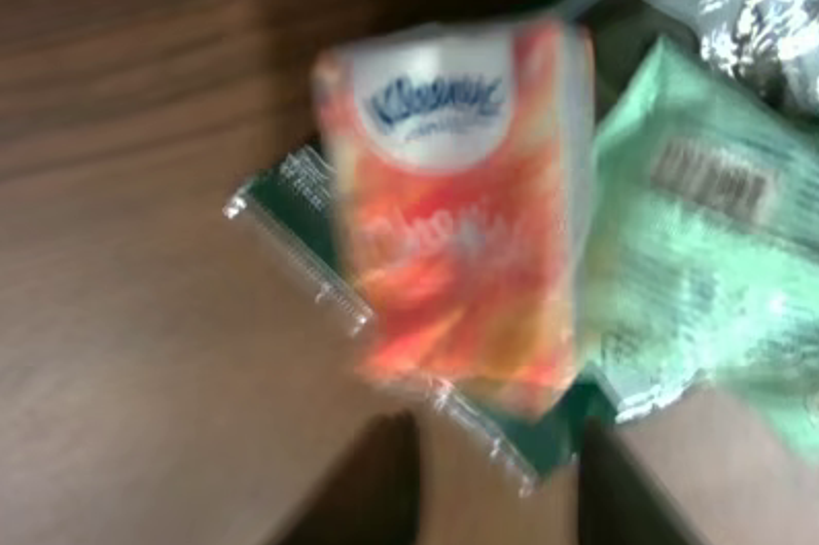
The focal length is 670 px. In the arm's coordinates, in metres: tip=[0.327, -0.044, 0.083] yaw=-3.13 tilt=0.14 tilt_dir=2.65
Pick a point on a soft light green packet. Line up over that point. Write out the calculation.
Soft light green packet: at (795, 280)
Where the gripper would land: (459, 315)
Gap right in the picture ≈ 0.077 m
Gap up in the picture ≈ -0.010 m (measured parallel to the ground, though from here the point appears above the landing spot)
Picture right, in the arm's axes = (cos(yaw), sin(yaw)) = (cos(-3.13), sin(-3.13)) = (-1.000, -0.012)
Picture up, in the arm's axes = (-sin(yaw), cos(yaw)) = (0.012, -1.000)
Move = gap right · picture right + gap up · picture up = 0.077 · (-1.000, -0.012) + (-0.010) · (0.012, -1.000) = (-0.077, 0.009) m
Target = tip + move = (0.327, -0.044) + (-0.077, 0.009) = (0.250, -0.035) m
Length of the move = √((-0.077)² + 0.009²) = 0.078 m
Lined up before the move (within 0.02 m)? 0.078 ≥ 0.02, so no
